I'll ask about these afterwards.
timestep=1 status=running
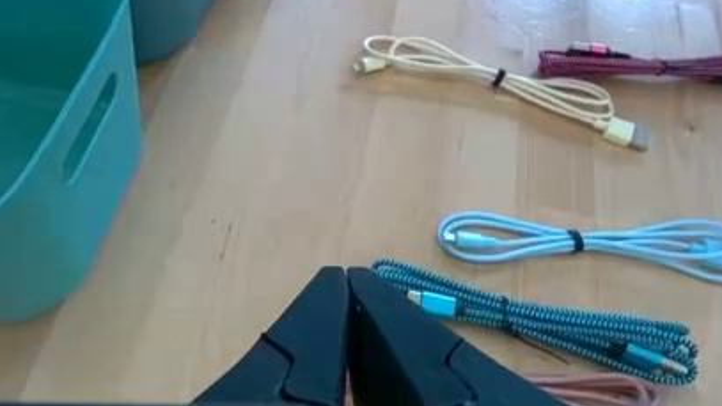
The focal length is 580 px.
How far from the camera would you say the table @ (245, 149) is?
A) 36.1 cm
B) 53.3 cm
A)
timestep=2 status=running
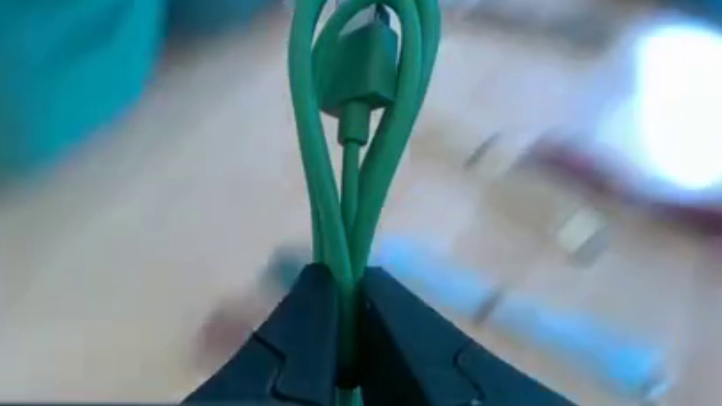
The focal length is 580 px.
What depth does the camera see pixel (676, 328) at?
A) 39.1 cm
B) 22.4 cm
A)
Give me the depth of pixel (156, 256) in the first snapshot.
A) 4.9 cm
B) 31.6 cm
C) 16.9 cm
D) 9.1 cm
B)
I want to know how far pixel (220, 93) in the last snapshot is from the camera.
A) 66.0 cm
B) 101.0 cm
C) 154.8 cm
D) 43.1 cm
D)
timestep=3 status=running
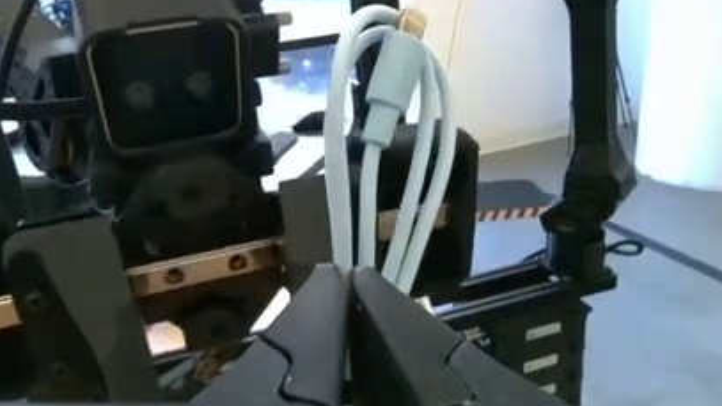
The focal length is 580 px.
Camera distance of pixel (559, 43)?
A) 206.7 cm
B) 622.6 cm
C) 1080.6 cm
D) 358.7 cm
D)
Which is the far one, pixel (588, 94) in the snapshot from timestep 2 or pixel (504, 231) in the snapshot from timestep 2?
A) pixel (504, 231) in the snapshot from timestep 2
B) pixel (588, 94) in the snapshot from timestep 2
B)
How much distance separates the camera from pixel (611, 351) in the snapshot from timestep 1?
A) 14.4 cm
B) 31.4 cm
B)
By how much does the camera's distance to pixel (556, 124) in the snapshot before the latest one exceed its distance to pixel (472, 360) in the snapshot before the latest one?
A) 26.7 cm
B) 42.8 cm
B)
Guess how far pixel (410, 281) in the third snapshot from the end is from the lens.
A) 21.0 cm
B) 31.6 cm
B)
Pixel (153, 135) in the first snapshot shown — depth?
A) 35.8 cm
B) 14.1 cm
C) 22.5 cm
A)
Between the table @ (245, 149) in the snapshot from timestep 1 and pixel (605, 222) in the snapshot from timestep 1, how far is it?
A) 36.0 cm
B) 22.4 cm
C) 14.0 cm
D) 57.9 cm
B)
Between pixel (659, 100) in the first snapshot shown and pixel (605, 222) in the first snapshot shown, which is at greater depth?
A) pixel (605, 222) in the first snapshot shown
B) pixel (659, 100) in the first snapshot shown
B)
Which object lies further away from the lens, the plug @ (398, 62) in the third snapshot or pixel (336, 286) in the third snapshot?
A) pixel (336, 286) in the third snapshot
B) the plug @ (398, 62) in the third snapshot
B)
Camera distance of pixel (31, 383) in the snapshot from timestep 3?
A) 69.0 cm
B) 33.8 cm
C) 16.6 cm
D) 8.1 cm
C)
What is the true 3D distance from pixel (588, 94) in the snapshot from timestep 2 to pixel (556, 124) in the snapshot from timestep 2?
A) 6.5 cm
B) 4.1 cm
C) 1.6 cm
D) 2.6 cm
A)
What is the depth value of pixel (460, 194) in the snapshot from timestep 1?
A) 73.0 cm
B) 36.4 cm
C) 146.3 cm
B)
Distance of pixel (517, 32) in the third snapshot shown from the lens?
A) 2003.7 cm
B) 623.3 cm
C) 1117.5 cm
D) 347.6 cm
D)
